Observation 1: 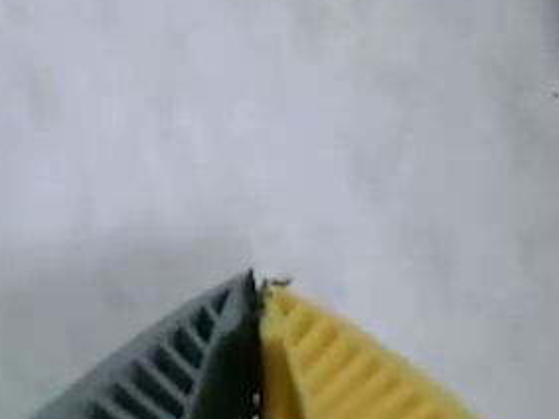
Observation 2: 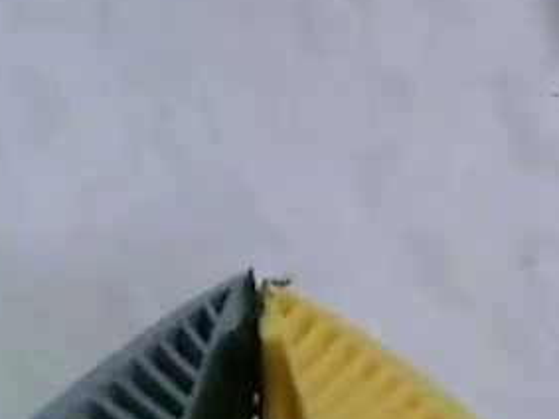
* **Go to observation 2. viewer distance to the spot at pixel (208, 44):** 14.7 cm
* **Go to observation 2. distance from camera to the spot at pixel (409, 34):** 14.4 cm
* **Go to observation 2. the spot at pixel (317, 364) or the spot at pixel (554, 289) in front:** the spot at pixel (317, 364)
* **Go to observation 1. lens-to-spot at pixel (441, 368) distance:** 13.9 cm
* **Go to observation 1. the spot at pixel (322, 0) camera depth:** 14.6 cm
